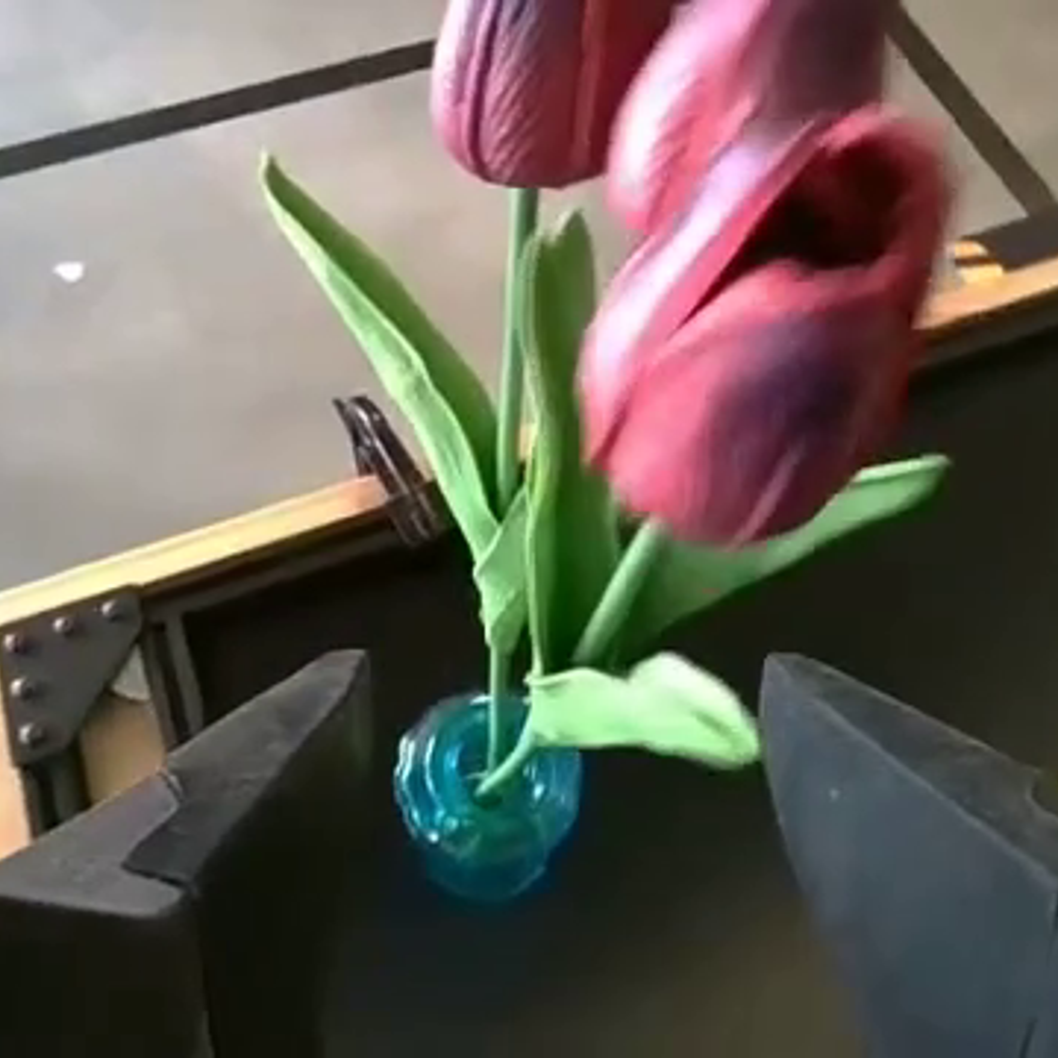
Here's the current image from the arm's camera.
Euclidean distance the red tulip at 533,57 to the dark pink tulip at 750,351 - 6 cm
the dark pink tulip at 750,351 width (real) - 3 cm
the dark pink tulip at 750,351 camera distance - 10 cm
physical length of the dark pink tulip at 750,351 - 5 cm
